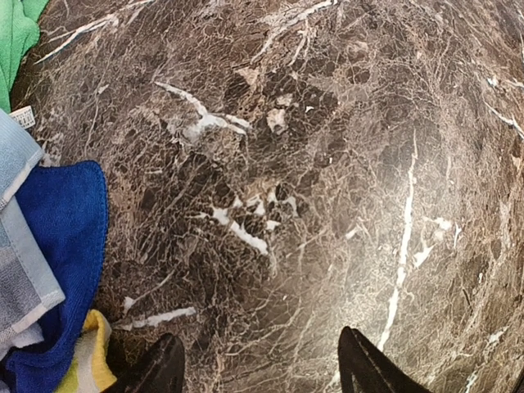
What is the distance that the fingertips are from the blue towel @ column 65, row 237 (centimeters)?

About 12.9 cm straight-line.

